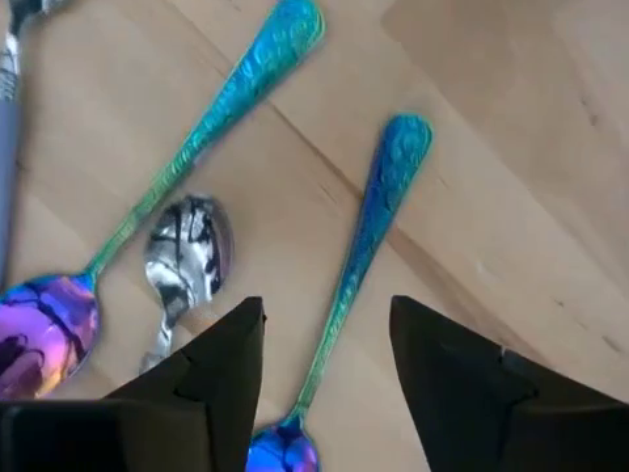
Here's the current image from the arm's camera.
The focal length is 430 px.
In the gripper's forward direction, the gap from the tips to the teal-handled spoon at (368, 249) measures 6.8 cm.
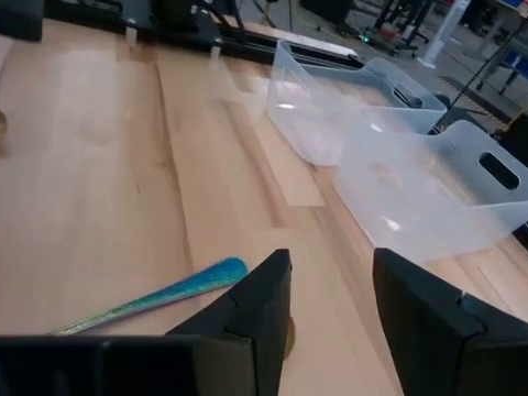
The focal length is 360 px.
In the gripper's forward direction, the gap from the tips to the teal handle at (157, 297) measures 8.5 cm.
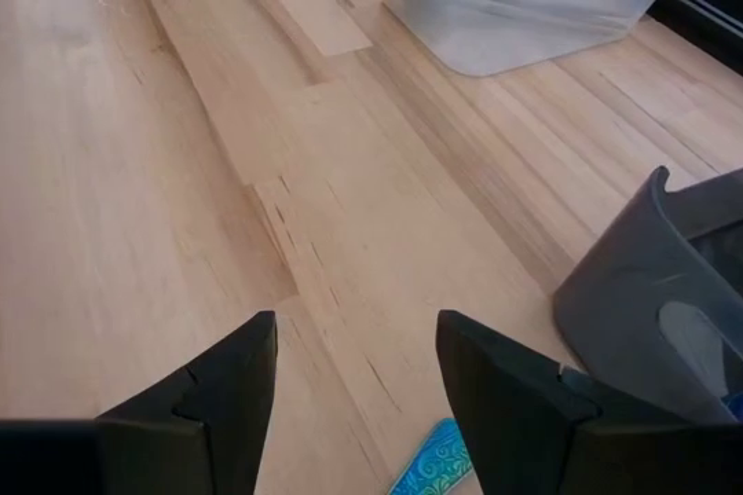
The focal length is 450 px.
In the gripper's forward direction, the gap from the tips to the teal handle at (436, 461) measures 4.0 cm.
